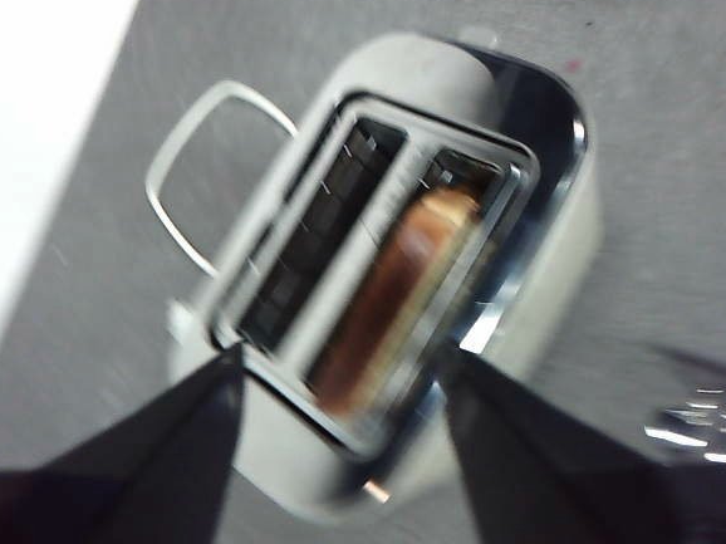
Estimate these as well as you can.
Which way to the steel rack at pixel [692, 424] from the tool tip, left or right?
Right
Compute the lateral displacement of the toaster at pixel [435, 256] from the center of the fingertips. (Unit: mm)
40 mm to the right
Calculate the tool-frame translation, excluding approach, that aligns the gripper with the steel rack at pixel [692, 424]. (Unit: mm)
220 mm to the right and 164 mm down
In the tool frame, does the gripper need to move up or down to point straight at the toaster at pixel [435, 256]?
Down
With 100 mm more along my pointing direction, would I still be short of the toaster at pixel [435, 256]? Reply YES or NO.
YES
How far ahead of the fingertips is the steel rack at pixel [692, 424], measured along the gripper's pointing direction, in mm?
195 mm
